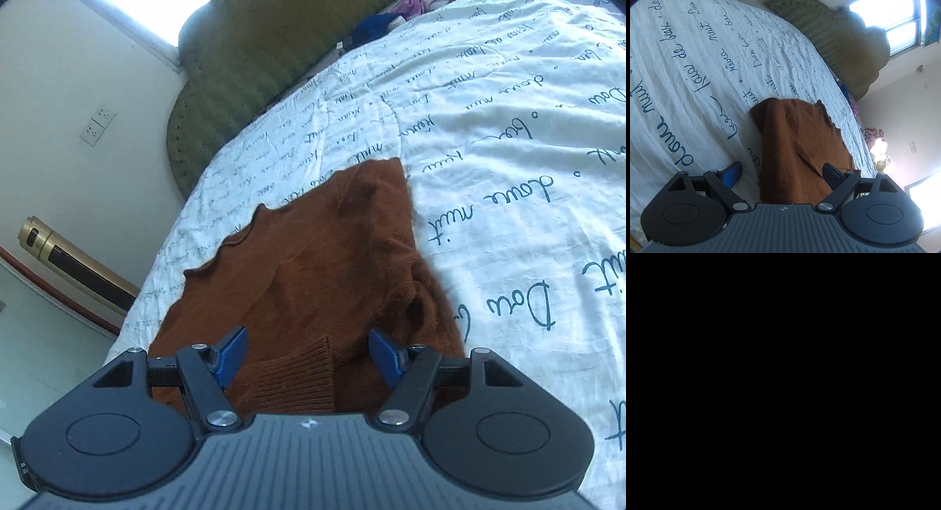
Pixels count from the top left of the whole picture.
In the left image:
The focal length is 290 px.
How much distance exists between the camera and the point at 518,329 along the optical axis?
108 millimetres

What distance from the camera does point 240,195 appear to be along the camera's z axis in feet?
1.608

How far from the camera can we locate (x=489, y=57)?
22.2cm

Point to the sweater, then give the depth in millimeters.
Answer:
(314, 250), 244 millimeters

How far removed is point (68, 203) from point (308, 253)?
1232 millimetres

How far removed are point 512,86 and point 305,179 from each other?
260 mm

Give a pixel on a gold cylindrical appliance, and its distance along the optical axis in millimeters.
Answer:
(74, 259), 818 millimeters

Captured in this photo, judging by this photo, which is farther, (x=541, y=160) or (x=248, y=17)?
(x=248, y=17)

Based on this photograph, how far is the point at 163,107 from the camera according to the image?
95.3 centimetres

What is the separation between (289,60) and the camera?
1.026 meters

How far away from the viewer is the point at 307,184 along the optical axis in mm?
335

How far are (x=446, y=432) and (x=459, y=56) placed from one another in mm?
397

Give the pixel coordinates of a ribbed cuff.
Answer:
(293,376)

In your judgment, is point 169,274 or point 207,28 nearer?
point 169,274

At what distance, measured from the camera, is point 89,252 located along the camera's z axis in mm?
1008

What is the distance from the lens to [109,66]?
2.565ft

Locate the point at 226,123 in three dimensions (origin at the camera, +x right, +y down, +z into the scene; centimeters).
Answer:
(-32.7, -55.7, 104.2)

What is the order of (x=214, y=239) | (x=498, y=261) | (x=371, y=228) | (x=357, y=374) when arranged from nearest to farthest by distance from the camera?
(x=498, y=261)
(x=357, y=374)
(x=371, y=228)
(x=214, y=239)

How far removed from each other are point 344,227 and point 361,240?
3.0 centimetres

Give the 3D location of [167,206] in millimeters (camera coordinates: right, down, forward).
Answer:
(-594, -238, 1105)
